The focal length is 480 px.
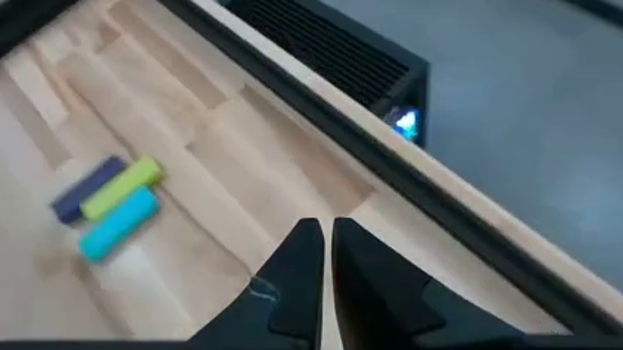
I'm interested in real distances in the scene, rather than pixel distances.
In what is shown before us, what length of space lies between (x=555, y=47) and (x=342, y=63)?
887 millimetres

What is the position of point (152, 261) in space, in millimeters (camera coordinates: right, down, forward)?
(-135, 73, 402)

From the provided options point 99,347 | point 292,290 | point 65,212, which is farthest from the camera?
point 65,212

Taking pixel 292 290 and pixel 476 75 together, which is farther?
pixel 476 75

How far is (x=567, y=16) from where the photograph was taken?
1.469 m

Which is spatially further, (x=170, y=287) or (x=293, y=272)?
(x=170, y=287)

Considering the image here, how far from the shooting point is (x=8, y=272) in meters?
0.421

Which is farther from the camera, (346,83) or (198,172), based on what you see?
(346,83)

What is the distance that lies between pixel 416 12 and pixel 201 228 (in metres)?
1.387

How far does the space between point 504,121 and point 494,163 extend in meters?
0.139

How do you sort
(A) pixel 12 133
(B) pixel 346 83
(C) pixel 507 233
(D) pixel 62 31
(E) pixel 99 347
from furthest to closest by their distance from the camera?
(B) pixel 346 83, (D) pixel 62 31, (A) pixel 12 133, (C) pixel 507 233, (E) pixel 99 347

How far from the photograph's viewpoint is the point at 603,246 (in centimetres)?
115.1

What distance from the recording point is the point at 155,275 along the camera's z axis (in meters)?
0.395

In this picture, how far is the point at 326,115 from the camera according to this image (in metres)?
0.419

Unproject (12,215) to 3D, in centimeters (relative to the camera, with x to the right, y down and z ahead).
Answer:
(-29.0, 3.9, 45.0)

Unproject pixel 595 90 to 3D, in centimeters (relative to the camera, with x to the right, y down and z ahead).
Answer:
(78.0, -23.4, 134.0)

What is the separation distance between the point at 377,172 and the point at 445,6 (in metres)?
1.352

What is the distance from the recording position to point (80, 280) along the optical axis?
0.405 meters

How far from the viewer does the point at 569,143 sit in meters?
1.282

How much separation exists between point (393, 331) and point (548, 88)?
58.25 inches

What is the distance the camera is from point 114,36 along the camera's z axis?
1.776 feet

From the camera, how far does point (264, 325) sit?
61mm

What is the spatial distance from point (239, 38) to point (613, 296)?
0.381 metres
